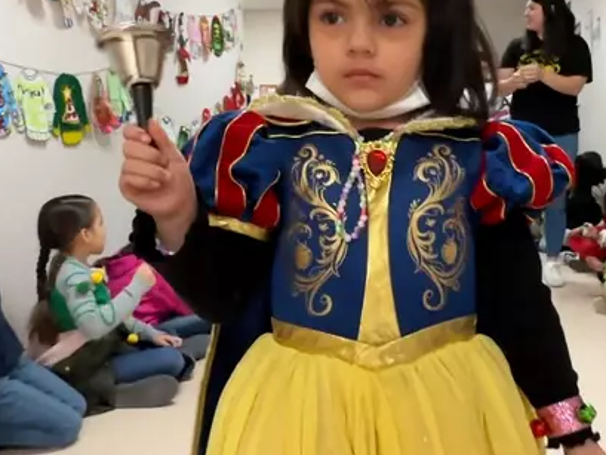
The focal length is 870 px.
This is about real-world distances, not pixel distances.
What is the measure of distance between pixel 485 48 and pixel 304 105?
0.77 feet

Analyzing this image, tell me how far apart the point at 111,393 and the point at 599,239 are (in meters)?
2.72

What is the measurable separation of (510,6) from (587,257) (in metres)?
5.54

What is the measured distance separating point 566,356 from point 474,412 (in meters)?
0.15

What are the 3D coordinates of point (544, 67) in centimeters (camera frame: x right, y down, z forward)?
(114, -76, 402)

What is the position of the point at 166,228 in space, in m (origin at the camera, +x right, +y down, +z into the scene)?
(-0.13, 0.00, 0.88)

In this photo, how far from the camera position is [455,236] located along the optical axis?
0.90 meters

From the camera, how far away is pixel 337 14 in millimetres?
890

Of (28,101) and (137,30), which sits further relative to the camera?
(28,101)

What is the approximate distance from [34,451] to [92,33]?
1.64 meters

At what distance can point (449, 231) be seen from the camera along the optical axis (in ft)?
2.93

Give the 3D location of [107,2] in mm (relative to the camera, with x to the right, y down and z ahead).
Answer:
(-742, -864, 3411)

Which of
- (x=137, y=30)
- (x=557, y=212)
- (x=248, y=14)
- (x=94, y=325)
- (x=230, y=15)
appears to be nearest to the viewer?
(x=137, y=30)

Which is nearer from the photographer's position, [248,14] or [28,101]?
[28,101]

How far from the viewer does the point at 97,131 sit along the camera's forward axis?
338 cm

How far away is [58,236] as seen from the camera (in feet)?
8.88

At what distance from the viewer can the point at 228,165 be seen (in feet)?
2.91

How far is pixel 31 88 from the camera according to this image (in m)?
2.86

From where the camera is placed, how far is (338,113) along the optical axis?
0.91m

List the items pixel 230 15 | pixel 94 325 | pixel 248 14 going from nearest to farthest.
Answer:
pixel 94 325 → pixel 230 15 → pixel 248 14

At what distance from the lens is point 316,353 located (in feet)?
2.87

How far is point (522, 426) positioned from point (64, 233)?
207cm

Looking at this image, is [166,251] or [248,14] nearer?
[166,251]
